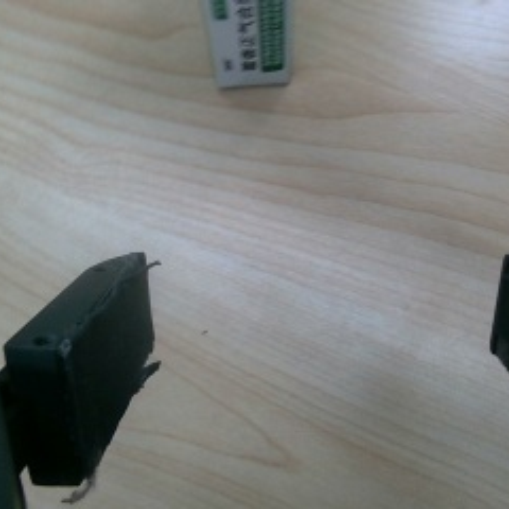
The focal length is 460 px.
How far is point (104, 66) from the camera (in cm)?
17.7
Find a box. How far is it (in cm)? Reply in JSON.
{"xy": [249, 43], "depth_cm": 15.6}
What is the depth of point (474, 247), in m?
0.152
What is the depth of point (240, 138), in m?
0.166
